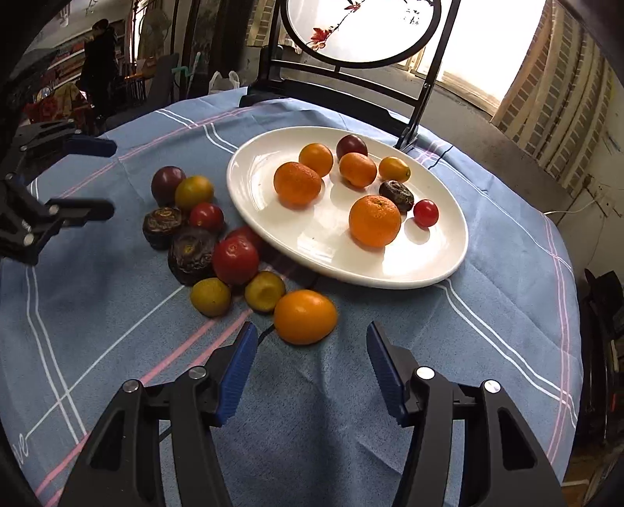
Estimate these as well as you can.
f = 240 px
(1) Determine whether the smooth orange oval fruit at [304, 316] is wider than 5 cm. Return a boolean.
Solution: False
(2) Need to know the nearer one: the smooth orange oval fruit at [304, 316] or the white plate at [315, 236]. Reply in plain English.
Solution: It's the smooth orange oval fruit.
